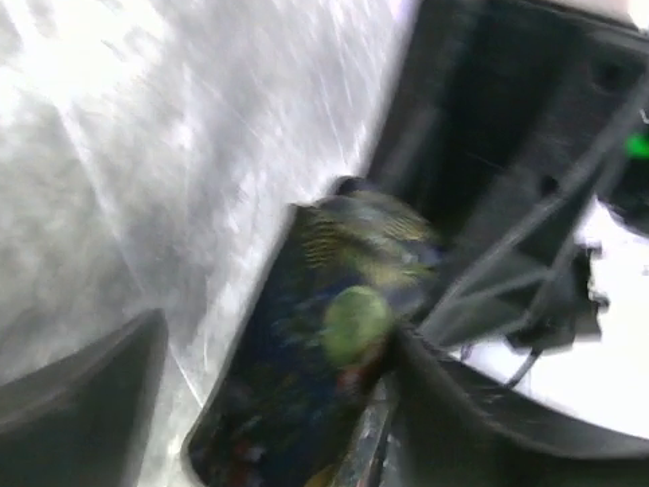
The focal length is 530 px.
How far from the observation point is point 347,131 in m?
0.42

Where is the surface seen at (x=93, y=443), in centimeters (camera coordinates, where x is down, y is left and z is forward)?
(3.7, 4.3, 9.4)

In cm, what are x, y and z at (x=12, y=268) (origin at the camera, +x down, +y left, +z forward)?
(0.8, 10.5, 17.0)

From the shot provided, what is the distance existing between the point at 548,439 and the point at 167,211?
201 mm

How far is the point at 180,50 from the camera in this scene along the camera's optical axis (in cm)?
26.2

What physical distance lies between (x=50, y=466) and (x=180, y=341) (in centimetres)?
15.7

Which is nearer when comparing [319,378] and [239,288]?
[319,378]

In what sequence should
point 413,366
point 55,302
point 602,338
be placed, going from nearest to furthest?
point 413,366
point 55,302
point 602,338

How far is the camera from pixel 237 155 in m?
0.29

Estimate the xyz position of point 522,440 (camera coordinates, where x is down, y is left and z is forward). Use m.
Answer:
(0.025, -0.025, 0.066)

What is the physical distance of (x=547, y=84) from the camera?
6.22 inches

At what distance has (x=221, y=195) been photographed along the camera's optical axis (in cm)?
27.3

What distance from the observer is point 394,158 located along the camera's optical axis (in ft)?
0.57

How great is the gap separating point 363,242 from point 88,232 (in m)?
0.13

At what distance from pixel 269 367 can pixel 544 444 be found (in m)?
0.07

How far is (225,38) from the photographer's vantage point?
0.30 meters

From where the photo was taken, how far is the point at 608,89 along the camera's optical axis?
14.8 centimetres

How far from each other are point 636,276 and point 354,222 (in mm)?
384

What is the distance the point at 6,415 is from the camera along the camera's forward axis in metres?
0.07

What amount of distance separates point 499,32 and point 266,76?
19.4cm

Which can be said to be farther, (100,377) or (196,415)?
(196,415)

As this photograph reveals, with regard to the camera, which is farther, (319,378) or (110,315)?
(110,315)

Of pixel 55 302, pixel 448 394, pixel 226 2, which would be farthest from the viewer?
pixel 226 2
